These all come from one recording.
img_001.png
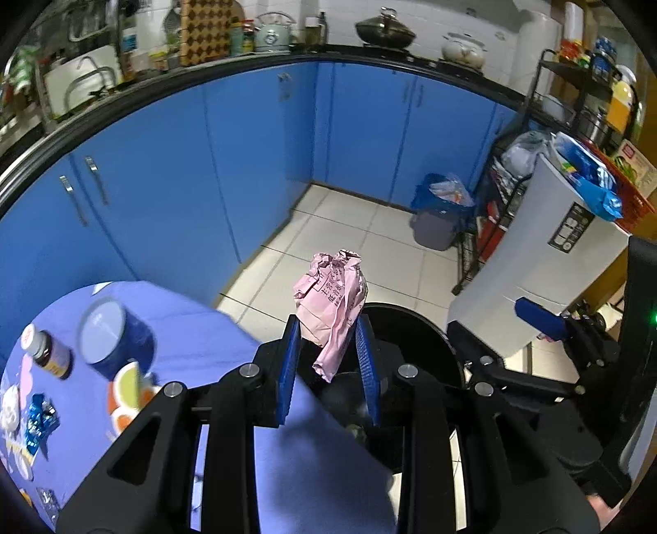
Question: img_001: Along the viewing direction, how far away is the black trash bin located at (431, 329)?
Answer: 12.1 in

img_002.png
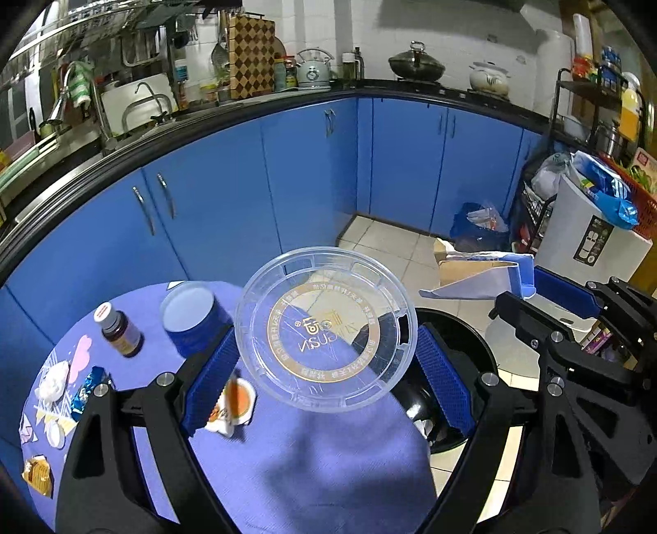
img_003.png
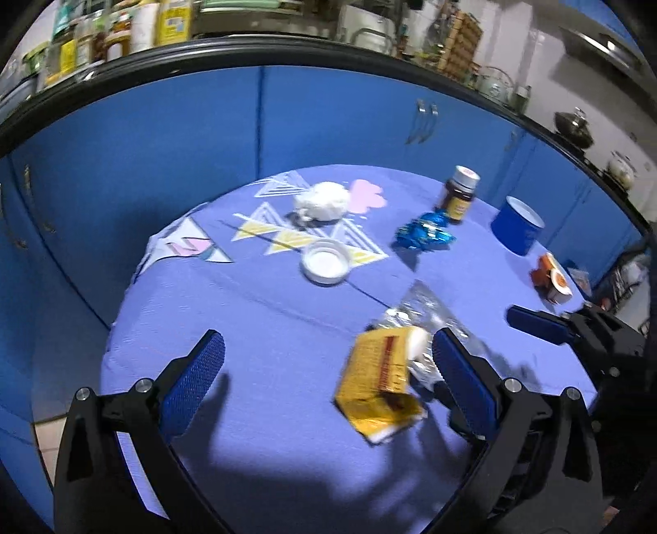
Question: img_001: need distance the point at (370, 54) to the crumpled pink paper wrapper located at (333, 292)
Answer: 55.9 in

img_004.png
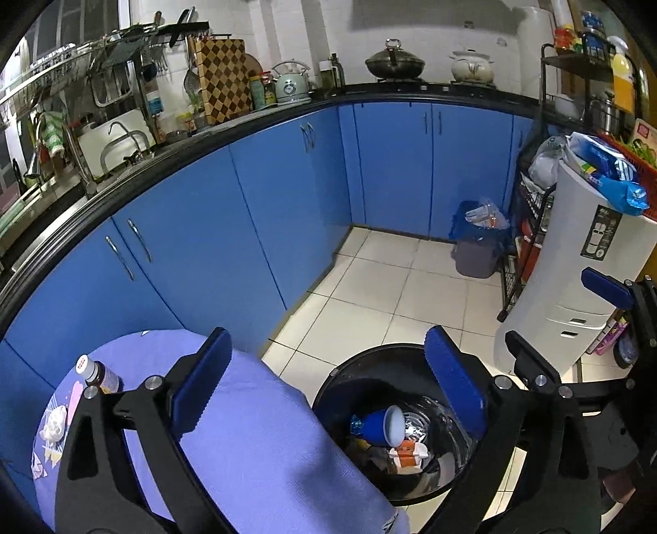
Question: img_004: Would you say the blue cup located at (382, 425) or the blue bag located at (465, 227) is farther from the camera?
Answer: the blue bag

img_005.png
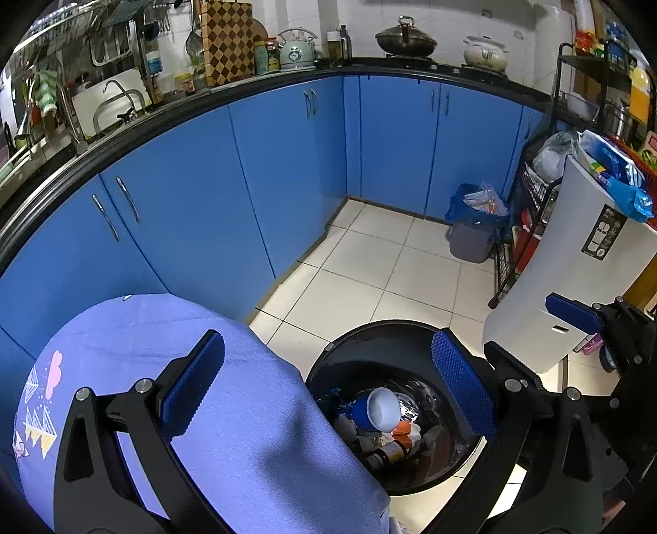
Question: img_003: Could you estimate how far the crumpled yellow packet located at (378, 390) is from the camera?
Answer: 4.5 in

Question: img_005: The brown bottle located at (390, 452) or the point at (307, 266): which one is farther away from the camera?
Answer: the point at (307, 266)

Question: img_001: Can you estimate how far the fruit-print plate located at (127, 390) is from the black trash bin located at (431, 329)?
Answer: 13.4 in

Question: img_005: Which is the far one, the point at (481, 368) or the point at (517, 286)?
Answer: the point at (517, 286)

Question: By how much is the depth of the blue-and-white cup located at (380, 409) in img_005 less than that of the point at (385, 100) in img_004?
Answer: 21.3 in

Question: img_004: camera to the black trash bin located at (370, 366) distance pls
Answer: 13.2 in

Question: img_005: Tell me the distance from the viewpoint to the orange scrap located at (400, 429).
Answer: 14.6 in

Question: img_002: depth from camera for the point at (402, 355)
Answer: 4.4 in

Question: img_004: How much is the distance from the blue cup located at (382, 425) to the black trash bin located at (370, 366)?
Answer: 5.4 in

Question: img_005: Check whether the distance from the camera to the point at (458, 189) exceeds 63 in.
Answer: no

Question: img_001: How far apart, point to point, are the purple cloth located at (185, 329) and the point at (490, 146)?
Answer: 48.4 in

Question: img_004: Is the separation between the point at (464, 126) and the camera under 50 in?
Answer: yes

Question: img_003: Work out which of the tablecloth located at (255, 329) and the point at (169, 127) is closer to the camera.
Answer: the tablecloth located at (255, 329)

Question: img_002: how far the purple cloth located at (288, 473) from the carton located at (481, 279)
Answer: 8.2 in

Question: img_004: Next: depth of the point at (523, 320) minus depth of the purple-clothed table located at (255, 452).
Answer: 16.2 in

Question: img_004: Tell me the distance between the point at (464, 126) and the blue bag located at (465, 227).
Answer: 17.4 in

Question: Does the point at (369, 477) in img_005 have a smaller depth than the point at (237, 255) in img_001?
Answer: yes

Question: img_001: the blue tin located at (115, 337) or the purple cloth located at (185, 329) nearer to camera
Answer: the blue tin

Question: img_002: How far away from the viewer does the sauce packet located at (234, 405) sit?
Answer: 7.7 in

